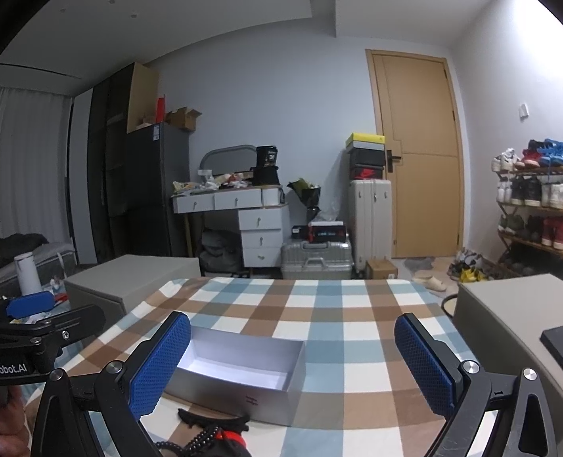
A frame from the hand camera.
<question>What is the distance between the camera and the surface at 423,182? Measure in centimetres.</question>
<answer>201</answer>
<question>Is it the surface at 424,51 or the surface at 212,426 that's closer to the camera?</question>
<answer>surface at 212,426</answer>
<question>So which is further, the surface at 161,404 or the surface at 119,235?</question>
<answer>surface at 119,235</answer>
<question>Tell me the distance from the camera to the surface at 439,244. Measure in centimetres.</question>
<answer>206</answer>
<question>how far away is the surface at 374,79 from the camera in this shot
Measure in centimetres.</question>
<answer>193</answer>
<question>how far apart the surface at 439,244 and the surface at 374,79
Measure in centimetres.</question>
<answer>176</answer>
